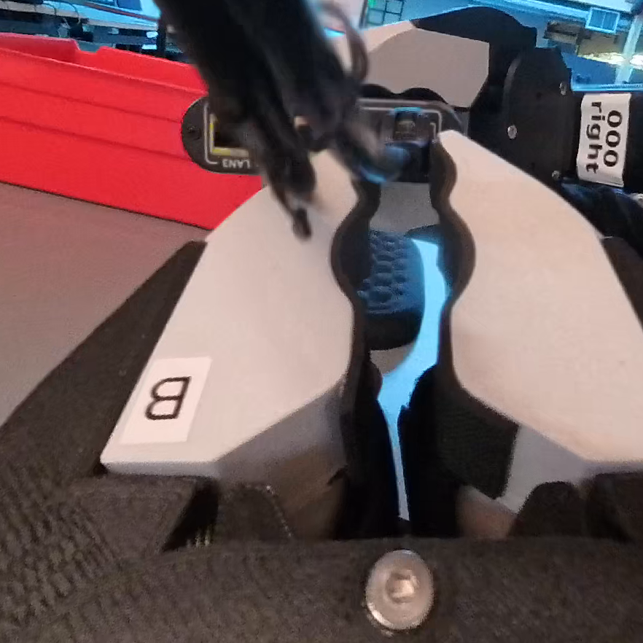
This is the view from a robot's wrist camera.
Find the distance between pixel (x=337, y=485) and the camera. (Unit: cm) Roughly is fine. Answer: 21 centimetres
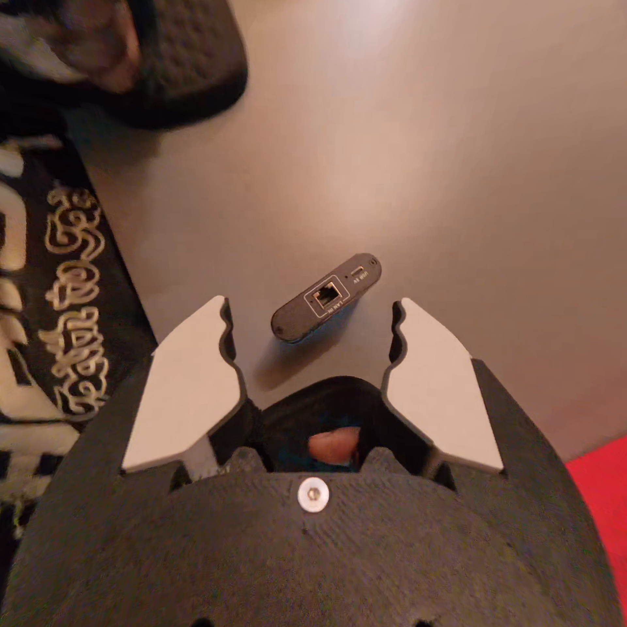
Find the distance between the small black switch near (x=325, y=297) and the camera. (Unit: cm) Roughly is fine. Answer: 16 centimetres
